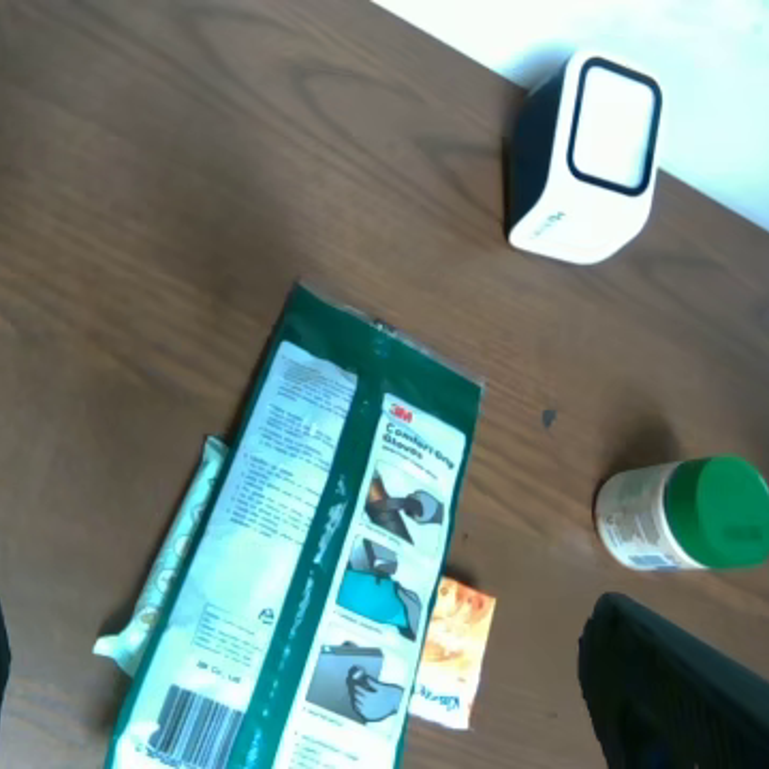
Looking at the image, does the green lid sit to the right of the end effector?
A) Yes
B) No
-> A) Yes
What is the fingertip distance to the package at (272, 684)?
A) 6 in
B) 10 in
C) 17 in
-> B) 10 in
